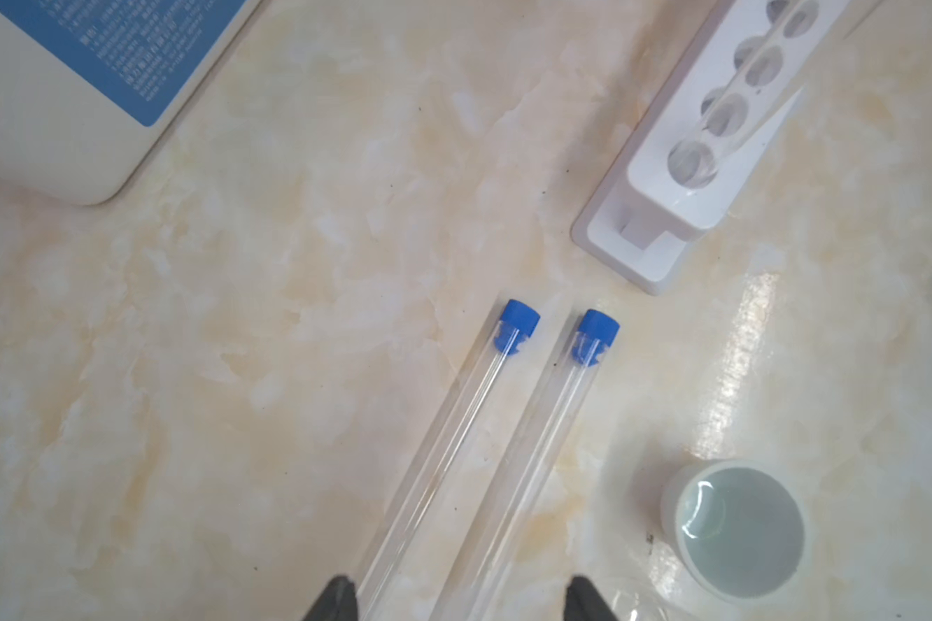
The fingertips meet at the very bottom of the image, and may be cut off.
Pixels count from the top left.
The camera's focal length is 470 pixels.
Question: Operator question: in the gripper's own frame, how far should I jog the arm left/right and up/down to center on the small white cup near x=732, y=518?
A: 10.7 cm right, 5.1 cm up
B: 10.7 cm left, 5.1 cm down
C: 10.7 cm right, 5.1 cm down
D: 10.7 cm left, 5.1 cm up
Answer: C

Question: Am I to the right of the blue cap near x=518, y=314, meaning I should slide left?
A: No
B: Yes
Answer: A

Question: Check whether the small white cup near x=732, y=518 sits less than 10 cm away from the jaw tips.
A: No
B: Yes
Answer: A

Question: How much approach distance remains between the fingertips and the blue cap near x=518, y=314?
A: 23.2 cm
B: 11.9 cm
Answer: B

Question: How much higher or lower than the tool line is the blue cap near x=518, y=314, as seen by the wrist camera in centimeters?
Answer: 0.6 cm up

